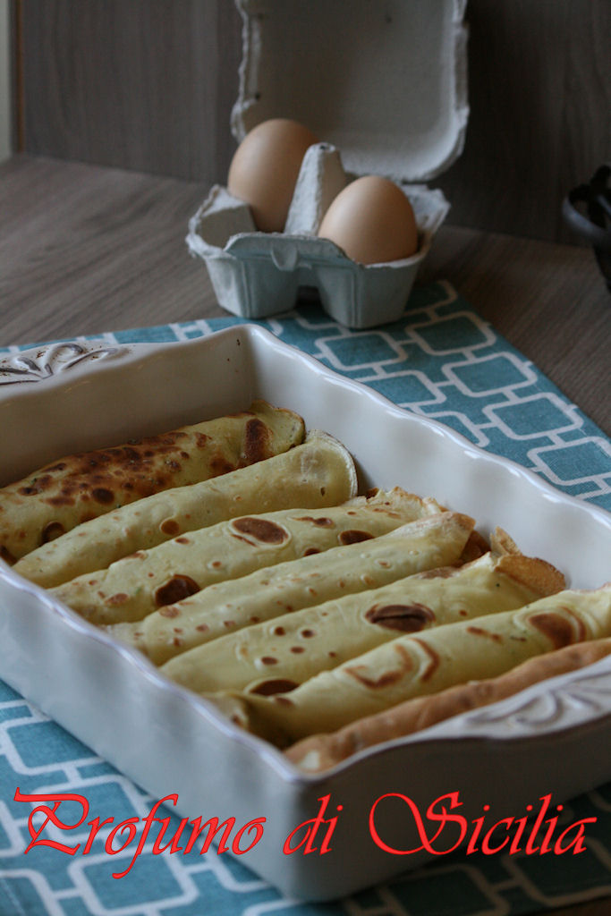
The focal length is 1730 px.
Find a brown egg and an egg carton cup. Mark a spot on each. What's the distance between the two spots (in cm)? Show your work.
Brown egg: pixel (269, 169), depth ~ 76.7 cm
Egg carton cup: pixel (303, 253), depth ~ 70.2 cm
Difference in the image plane ~ 4.7 cm
Depth difference = 76.7 - 70.2 = 6.5 cm
Straight-line distance = sqrt(difference in the image plane**2 + depth difference**2) = sqrt(4.7**2 + 6.5**2) = 8.0 cm
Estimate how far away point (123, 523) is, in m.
0.53
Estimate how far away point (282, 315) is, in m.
0.75
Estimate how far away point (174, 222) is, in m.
0.86
